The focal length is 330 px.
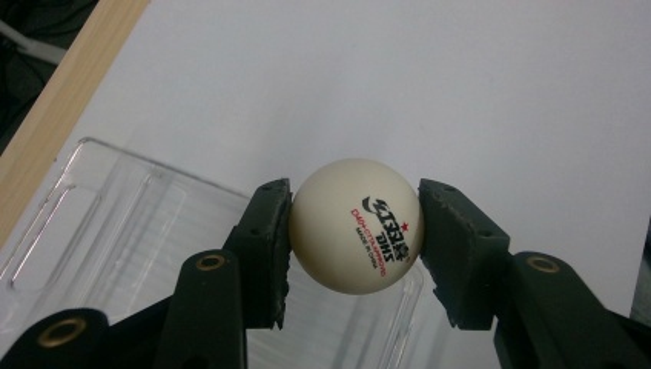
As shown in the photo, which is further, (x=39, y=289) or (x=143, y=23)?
(x=143, y=23)

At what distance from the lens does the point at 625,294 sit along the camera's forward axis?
0.225 m

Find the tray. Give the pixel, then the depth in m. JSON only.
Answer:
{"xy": [92, 231], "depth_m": 0.304}

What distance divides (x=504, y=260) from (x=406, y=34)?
0.283m

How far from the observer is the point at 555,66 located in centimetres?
27.4

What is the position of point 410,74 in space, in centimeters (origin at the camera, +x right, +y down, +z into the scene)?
(7.7, -9.7, 29.4)

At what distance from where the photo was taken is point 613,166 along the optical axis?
247mm

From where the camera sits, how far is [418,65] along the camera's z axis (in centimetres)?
29.5

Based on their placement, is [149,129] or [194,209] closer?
[194,209]

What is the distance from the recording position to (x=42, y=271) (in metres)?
0.301

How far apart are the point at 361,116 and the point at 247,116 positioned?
0.105 metres

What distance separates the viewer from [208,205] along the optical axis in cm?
29.1

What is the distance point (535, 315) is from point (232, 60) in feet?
1.095

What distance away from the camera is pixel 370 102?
0.961 feet

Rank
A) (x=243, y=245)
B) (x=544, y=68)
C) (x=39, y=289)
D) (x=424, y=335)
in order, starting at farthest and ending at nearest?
1. (x=39, y=289)
2. (x=544, y=68)
3. (x=424, y=335)
4. (x=243, y=245)

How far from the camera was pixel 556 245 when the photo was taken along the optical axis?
240 millimetres

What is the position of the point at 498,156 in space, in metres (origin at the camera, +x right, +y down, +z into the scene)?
(0.138, -0.022, 0.263)

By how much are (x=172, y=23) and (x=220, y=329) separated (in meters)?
0.388
